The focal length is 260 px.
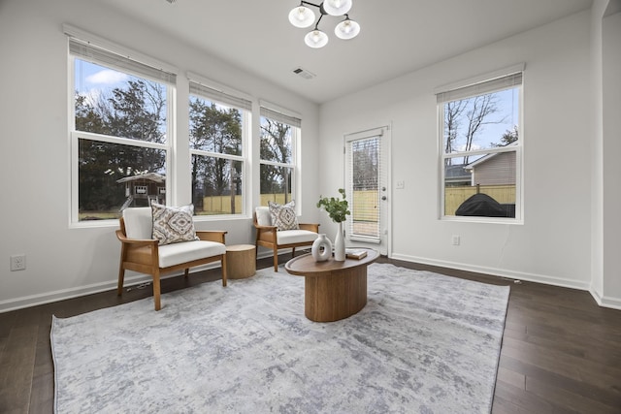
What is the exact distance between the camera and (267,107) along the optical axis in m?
4.14

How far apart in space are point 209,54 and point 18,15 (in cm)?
169

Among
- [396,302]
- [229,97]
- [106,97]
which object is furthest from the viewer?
[229,97]

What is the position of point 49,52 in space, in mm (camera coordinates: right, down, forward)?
(-2291, -1357, 2297)

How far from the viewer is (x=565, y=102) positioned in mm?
2709

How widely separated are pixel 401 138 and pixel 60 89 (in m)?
3.95

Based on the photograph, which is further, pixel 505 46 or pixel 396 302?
pixel 505 46

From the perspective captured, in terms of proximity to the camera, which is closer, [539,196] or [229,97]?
[539,196]

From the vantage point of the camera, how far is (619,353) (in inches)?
59.7

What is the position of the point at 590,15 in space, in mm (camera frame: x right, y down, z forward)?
(2751, -1878, 2566)

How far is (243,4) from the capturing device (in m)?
2.50

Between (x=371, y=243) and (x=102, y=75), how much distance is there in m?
4.06

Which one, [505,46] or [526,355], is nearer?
[526,355]

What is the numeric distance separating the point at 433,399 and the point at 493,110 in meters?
3.39

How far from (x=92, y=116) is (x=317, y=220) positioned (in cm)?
357

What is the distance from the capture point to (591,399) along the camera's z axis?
1160 millimetres

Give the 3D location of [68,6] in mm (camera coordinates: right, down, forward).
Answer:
(-2201, -1826, 2375)

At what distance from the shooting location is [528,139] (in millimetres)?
2910

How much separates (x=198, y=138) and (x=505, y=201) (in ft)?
12.8

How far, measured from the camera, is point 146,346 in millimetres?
1592

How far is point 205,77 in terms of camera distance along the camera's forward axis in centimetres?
335

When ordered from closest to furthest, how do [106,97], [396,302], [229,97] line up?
[396,302] → [106,97] → [229,97]

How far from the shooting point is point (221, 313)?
2.06 metres
